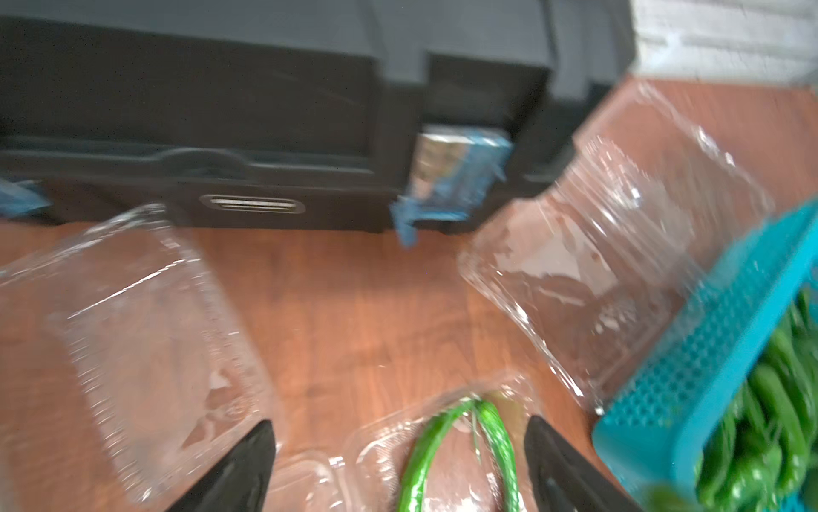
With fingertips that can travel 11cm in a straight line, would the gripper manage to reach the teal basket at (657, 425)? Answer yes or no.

no

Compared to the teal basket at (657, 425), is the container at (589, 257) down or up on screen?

up

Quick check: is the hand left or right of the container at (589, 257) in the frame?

left

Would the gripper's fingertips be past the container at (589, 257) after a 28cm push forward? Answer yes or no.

yes

